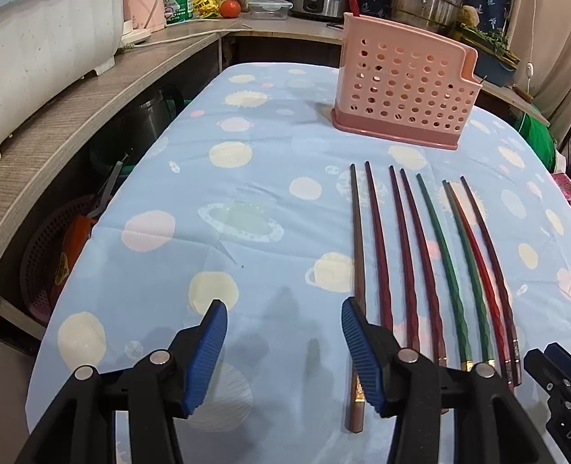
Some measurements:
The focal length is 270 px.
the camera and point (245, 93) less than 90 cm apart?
Yes.
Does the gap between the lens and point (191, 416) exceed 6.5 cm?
Yes.
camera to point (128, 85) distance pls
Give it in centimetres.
25.2 cm.
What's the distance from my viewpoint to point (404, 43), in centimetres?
21.7 cm.
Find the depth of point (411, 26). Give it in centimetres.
64.7 cm.
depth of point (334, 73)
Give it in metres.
0.463 m.
